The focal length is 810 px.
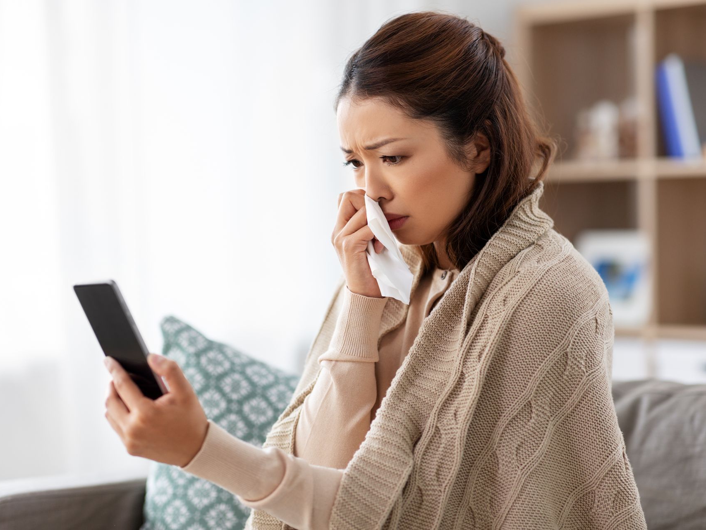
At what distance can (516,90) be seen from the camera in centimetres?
132

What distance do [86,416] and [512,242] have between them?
1.31 meters

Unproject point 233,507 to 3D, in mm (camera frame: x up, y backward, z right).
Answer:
(-467, -1564, -230)

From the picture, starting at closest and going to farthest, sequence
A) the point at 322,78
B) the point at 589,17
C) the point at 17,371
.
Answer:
the point at 17,371 → the point at 322,78 → the point at 589,17

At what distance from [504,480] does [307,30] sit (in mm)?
2002

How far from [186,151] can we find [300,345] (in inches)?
30.4

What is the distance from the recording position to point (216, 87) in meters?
2.43

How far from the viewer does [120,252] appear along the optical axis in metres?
2.12

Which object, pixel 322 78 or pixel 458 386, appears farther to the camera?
pixel 322 78

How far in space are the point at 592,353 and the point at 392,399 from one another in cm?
29

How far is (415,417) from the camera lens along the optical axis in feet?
3.88

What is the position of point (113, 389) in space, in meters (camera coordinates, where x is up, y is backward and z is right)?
(-0.15, -0.97, -0.29)

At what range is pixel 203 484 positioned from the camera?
1567 millimetres

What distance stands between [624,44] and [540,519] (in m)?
2.97

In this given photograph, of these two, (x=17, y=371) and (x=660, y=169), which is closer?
(x=17, y=371)

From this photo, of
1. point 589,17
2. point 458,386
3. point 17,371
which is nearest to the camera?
point 458,386

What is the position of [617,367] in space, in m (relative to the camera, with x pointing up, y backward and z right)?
(-0.41, -3.22, 1.05)

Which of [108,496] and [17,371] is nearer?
[108,496]

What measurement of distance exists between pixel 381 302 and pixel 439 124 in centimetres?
30

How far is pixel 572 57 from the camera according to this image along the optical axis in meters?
3.60

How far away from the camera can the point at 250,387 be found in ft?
5.47

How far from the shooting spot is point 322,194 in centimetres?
284

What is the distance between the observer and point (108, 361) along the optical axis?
98 cm
